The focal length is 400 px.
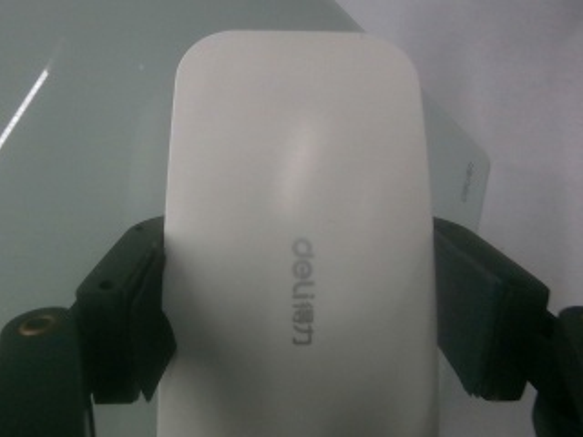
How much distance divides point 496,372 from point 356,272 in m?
0.031

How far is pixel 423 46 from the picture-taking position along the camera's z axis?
0.287 meters

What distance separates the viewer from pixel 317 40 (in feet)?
0.331

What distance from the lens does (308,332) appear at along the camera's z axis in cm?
8.4

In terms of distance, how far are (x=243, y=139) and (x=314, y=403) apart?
60mm

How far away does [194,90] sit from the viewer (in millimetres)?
96

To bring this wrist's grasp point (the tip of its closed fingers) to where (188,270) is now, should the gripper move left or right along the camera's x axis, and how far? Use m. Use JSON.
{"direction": "left", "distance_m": 0.022}

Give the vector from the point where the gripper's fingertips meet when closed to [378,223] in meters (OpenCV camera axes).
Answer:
(0.020, -0.007, -0.025)

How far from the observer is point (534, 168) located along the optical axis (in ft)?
0.671

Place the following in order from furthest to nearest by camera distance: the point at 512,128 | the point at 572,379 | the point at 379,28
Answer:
the point at 379,28, the point at 512,128, the point at 572,379

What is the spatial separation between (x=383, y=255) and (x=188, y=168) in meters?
0.048

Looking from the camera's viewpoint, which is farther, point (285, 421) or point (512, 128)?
point (512, 128)

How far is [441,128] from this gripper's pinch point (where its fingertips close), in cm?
11.9

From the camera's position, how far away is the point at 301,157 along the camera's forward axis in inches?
3.58

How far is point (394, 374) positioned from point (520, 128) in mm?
185

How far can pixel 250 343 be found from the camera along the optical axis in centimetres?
8.4

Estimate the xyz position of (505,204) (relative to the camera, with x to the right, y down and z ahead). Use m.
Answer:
(0.104, -0.007, 0.202)

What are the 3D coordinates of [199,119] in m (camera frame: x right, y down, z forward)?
(-0.022, -0.024, 0.093)

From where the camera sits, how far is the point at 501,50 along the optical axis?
0.251 m

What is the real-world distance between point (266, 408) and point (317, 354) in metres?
0.016

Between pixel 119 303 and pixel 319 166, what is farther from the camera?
pixel 319 166

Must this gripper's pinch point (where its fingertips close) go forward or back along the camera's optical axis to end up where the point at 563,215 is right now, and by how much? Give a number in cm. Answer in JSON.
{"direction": "forward", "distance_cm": 7.3}

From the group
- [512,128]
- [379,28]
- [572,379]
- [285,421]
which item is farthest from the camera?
[379,28]

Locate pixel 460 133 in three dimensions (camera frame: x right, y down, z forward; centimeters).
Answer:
(8.2, -4.2, 20.3)

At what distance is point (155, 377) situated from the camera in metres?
0.077

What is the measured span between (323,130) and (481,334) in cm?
5.3

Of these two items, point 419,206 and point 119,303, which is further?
point 419,206
